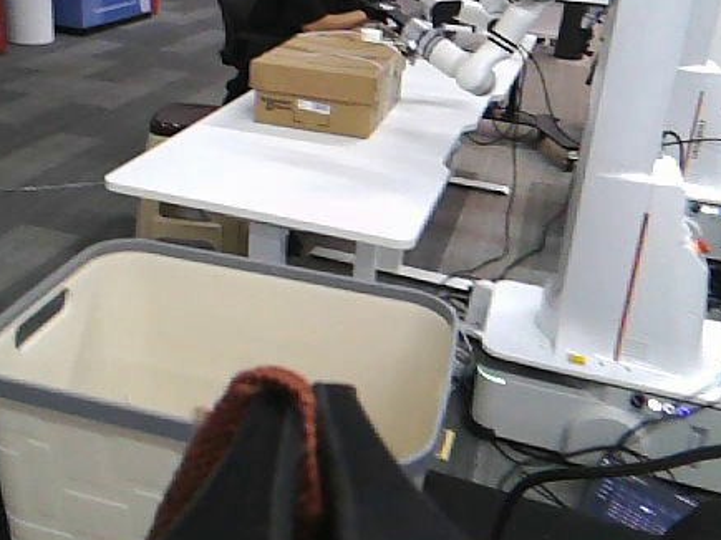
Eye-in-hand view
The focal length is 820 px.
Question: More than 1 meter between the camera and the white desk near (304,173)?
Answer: Yes

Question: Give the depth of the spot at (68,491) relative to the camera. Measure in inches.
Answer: 24.2

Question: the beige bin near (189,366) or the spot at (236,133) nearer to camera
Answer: beige bin near (189,366)

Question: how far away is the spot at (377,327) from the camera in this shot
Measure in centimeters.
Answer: 74.8

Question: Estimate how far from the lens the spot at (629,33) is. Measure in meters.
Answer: 1.687

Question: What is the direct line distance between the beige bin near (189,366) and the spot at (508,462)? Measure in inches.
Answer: 55.9

